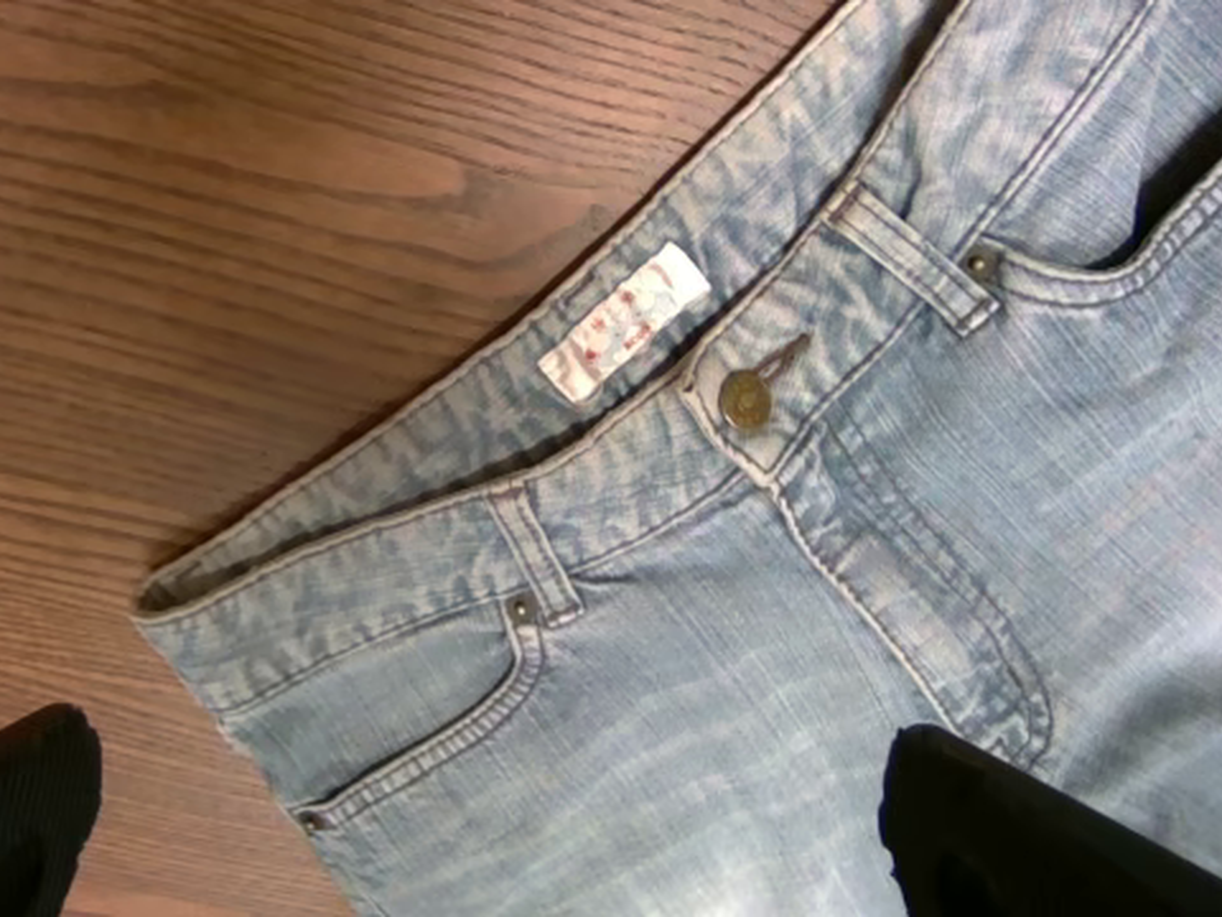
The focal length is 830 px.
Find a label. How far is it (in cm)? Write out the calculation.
Pixel: (622, 317)
Edge pixels: (553, 386), (692, 262)
Size in pixels = √((692 − 553)² + (386 − 262)²) = 186 px
Real size ≈ 5.3 cm
Depth = focal length × real size / size in pixels = 830 × 5.3 / 186 = 23.7 cm
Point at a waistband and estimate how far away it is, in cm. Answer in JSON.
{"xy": [698, 434], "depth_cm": 25.5}
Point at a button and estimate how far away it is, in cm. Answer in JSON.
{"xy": [747, 393], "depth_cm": 25.1}
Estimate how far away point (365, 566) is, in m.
0.265
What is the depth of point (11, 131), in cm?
21.7
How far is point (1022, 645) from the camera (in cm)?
28.7
